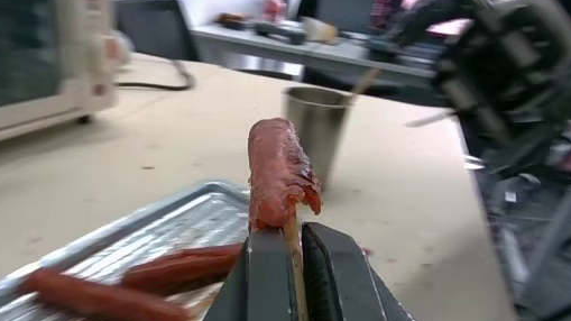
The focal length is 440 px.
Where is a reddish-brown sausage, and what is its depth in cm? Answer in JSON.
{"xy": [131, 308], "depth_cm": 22.8}
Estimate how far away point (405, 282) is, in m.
0.297
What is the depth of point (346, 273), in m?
0.074
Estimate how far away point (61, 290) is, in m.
0.233
